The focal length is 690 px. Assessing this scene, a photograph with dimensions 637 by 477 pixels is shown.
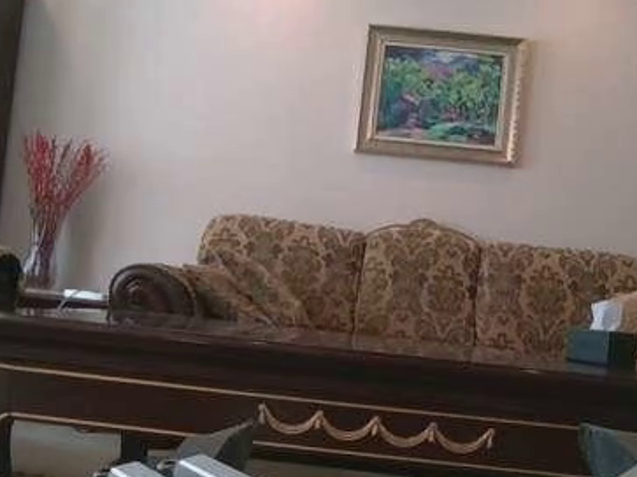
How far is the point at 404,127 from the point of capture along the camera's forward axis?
10.805 ft

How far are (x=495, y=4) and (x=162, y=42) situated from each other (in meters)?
1.635

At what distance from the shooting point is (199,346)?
49.59 inches

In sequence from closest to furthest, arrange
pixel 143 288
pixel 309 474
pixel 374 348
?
pixel 374 348 < pixel 309 474 < pixel 143 288

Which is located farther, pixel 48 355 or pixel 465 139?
pixel 465 139

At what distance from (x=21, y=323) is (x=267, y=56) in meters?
2.393

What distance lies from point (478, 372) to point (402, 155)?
2191 mm

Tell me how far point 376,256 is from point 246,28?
1.338 meters

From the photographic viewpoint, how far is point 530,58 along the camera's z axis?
325.1 cm

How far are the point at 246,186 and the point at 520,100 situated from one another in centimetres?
136.9

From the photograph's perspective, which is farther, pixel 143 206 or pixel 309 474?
pixel 143 206

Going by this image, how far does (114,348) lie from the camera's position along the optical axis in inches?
51.07

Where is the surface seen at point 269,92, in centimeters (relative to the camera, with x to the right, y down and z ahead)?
(-23.1, -70.5, 340.5)

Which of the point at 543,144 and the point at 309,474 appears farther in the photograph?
the point at 543,144

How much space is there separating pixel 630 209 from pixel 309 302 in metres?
1.567

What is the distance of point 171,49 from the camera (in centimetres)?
349.2

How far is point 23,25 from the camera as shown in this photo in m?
3.605

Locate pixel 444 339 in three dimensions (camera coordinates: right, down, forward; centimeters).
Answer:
(51.4, 41.1, 273.9)

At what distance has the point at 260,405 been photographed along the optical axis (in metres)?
1.257

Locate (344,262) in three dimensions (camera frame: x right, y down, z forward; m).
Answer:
(0.117, 0.106, 2.984)

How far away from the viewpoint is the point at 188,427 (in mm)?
1274

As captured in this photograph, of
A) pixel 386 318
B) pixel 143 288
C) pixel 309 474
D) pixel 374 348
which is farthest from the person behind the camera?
pixel 386 318

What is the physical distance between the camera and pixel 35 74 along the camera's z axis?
11.714 ft
